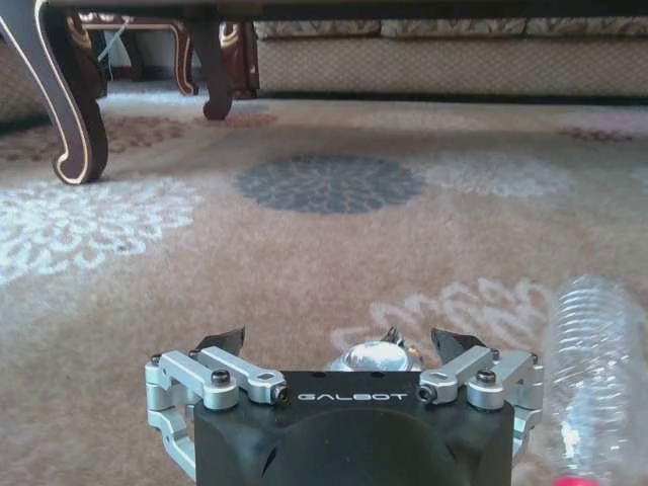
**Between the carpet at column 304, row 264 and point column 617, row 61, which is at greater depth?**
Point column 617, row 61

